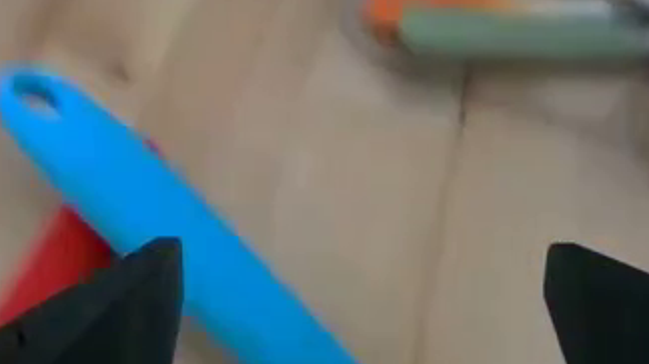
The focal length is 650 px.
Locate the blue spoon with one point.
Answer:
[203, 279]

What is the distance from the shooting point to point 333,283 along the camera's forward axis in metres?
0.197

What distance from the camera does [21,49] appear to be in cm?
20.7

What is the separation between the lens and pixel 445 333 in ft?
0.660

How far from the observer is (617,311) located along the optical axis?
0.088m

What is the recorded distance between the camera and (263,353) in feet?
0.478

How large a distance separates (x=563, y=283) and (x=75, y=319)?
2.83 inches

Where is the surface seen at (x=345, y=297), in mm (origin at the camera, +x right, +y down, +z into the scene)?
(6, 34, 196)

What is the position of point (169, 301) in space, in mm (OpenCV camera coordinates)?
(-24, 18, 100)

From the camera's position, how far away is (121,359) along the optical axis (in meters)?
0.081

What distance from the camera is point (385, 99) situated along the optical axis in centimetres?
24.7

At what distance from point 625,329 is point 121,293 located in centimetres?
6.6

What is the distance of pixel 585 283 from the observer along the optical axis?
3.77 inches

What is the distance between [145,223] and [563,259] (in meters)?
0.093
